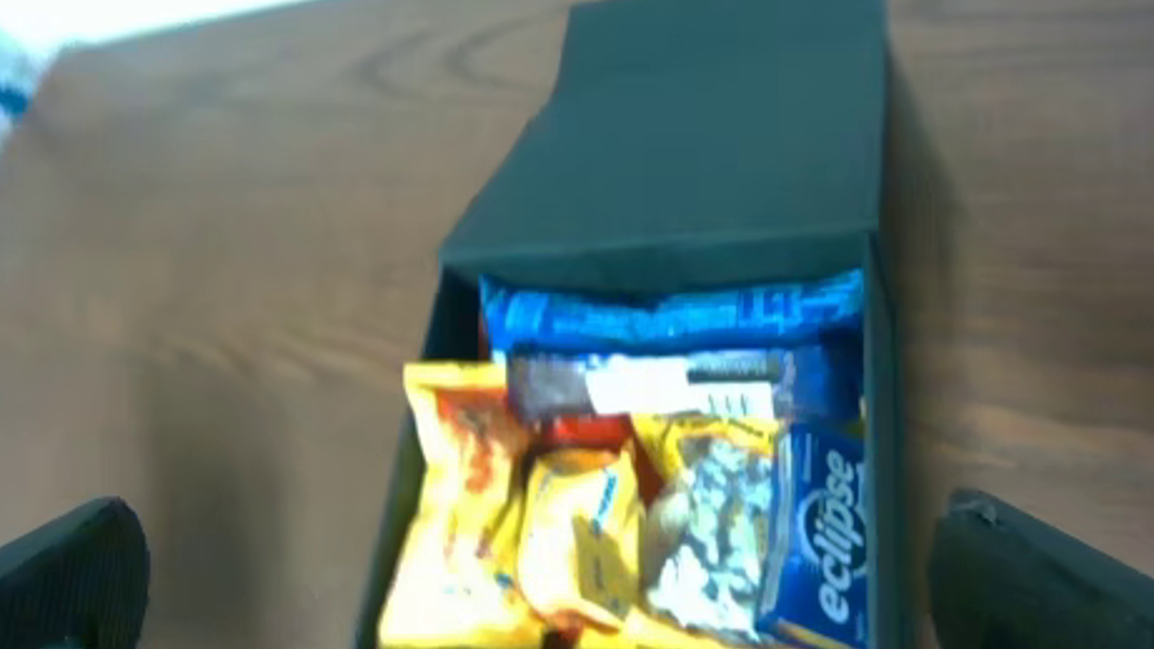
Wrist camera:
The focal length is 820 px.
The yellow cheese packet at pixel [584, 509] — how long is it?
Answer: 6.3 cm
With the gripper opened to 7 cm, will the yellow cheese packet at pixel [584, 509] fit between the fingers?
Answer: yes
Find the distance between the yellow cheese bag at pixel [456, 610] and the yellow cheese packet at pixel [584, 509].
Answer: 6.7 cm
Estimate depth: the yellow cheese bag at pixel [456, 610].
Answer: 31.8 cm
